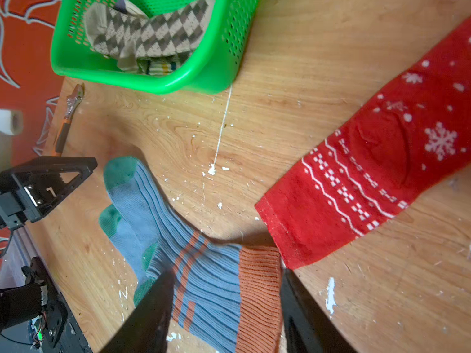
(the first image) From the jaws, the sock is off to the right as seen in the photo.
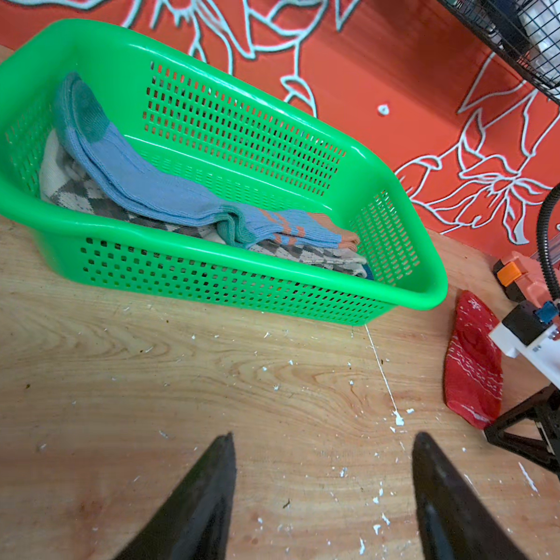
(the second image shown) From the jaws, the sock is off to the left as seen in the photo.
